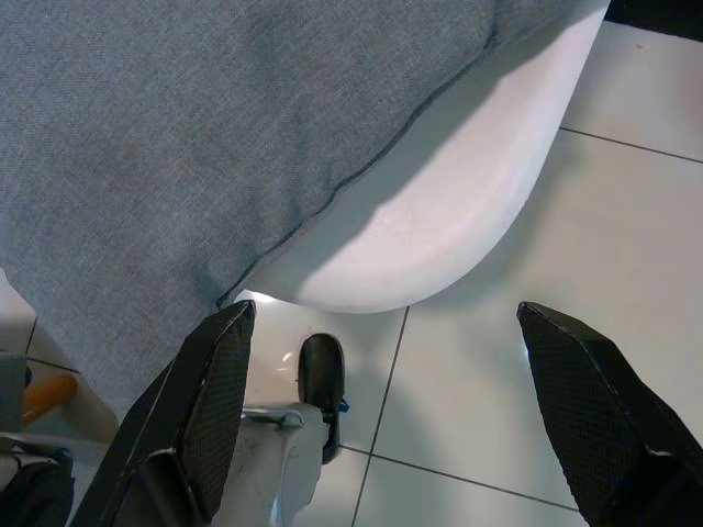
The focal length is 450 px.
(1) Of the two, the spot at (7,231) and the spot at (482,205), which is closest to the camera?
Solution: The spot at (7,231), it seems.
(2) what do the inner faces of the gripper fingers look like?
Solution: they're black with a fine, grid-like texture.
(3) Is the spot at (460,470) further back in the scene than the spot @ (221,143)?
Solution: yes
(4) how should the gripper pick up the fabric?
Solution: pinch it gently near its loose edge and lift slowly so it doesn't snag.
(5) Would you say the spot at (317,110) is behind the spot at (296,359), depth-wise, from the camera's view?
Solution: no
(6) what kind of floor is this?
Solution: glossy pale tiles with dark seams
